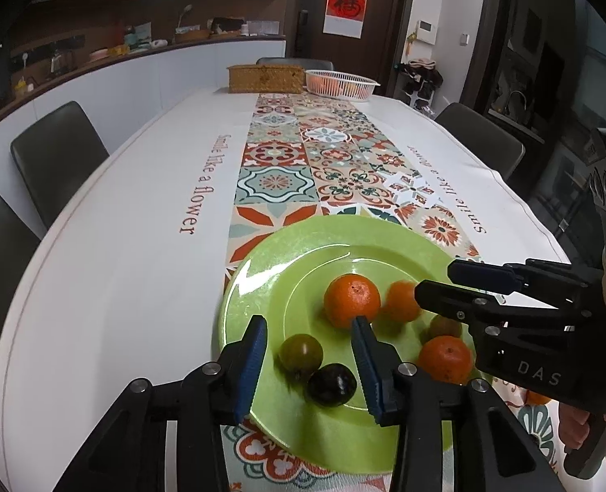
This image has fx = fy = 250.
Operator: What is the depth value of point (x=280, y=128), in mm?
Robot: 465mm.
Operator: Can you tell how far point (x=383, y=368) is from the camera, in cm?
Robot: 7.9cm.
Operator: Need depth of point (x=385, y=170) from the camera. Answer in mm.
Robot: 372mm.
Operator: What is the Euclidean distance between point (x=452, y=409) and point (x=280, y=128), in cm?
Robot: 50.8cm.
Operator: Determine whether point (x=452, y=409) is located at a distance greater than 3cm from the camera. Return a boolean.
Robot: True
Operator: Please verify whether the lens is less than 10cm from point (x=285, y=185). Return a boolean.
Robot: False
